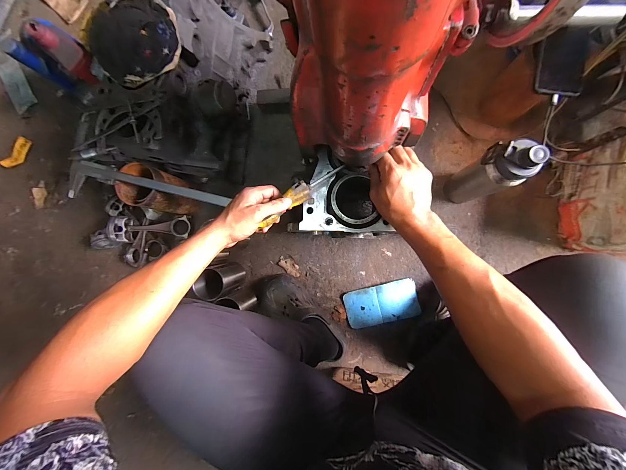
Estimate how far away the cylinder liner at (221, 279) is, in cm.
68.5
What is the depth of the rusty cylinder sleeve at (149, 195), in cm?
67.6
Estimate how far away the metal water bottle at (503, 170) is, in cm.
55.4
